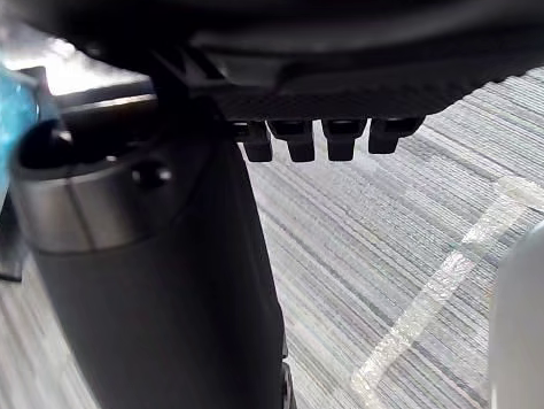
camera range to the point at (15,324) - 46.0 inches
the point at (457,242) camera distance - 19.3 inches
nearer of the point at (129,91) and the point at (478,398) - The point at (129,91)
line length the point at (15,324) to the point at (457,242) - 52.3 inches
